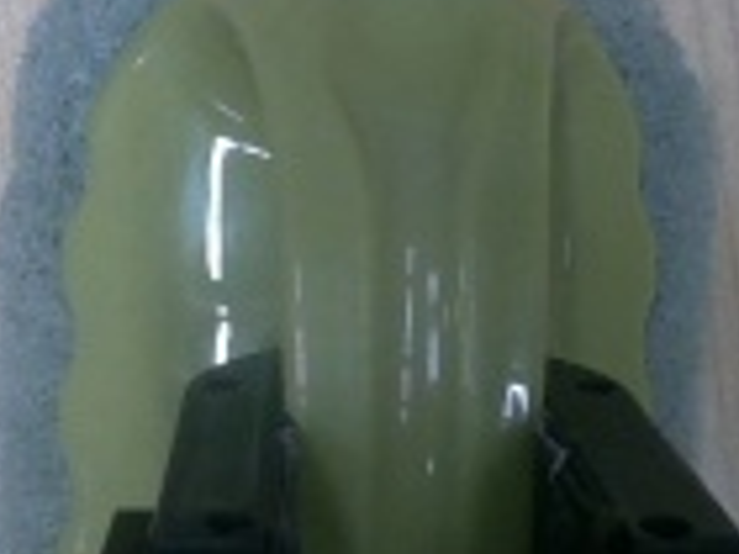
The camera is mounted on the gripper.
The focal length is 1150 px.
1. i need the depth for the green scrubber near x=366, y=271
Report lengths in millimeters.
That's 88 mm.
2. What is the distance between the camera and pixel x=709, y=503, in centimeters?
It's 8.0 cm away.
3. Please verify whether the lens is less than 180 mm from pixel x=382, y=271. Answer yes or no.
yes
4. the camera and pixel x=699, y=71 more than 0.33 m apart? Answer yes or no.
no
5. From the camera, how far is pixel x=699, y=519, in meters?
Maybe 0.078 m.
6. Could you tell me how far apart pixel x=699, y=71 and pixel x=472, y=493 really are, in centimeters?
Around 8.3 cm.
